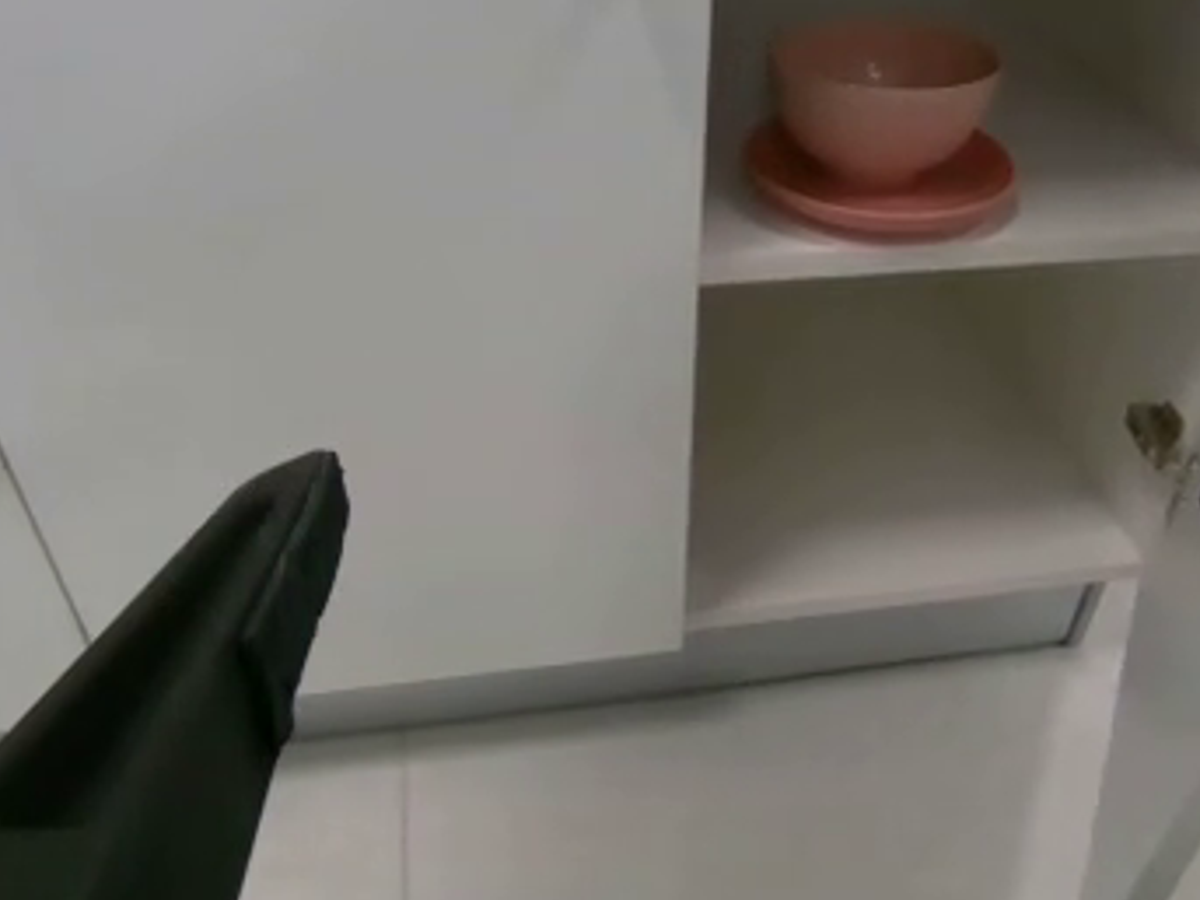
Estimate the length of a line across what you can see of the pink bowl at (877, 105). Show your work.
True span ≈ 12.4 cm
Edges: (781, 105), (988, 105)
Span in the image = 988 - 781 = 207 px
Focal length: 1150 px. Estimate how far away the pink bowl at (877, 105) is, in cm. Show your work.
Distance from the camera = focal length * true span / span in the image = 1150 * 12.4 / 207 = 68.9 cm
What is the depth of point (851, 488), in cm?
94.9
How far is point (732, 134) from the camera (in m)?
0.780
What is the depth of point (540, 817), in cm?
84.3
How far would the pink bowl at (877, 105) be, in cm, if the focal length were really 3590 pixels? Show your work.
Distance from the camera = focal length * true span / span in the image = 3590 * 12.4 / 207 = 215.1 cm
